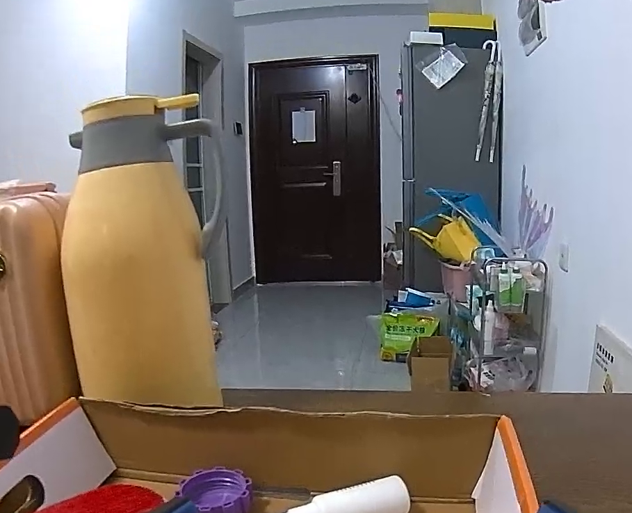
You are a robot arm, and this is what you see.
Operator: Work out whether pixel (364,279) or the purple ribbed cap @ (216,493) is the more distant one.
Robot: pixel (364,279)
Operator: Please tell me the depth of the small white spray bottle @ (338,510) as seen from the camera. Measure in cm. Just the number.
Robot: 29
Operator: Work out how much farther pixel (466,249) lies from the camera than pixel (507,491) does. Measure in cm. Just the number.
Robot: 222
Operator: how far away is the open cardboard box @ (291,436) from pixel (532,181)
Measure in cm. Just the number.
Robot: 206
